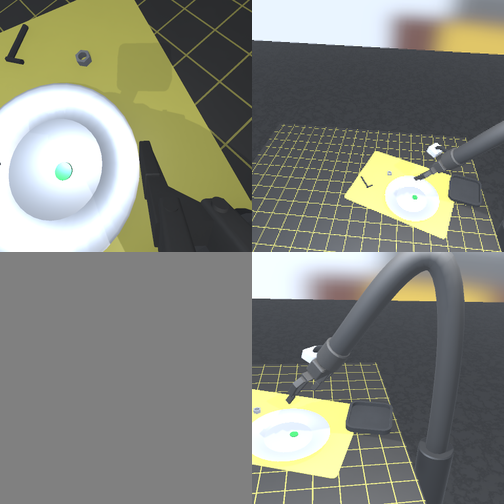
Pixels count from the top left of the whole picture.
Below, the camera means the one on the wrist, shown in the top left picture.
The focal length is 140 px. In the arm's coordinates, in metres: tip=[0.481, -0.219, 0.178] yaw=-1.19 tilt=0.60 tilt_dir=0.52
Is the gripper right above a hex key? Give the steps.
Hex key: pixel (17, 46)
Going straight down, the gripper lands at: (104, 155)
Error right in the image ~ -0.144 m
Error up in the image ~ 0.174 m
Image right, in the arm's axes = (cos(yaw), sin(yaw)) = (cos(-1.19), sin(-1.19)) = (0.372, -0.928)
Image up, in the arm's axes = (-sin(yaw), cos(yaw)) = (0.928, 0.372)
Move = error right * image right + error up * image up = -0.144 * (0.372, -0.928) + 0.174 * (0.928, 0.372) = (0.108, 0.198) m
Target = tip + move = (0.481, -0.219) + (0.108, 0.198) = (0.589, -0.021) m
Length of the move = sqrt(0.108**2 + 0.198**2) = 0.226 m
Lined up (within 0.02 m)? 0.226 >= 0.02, so no
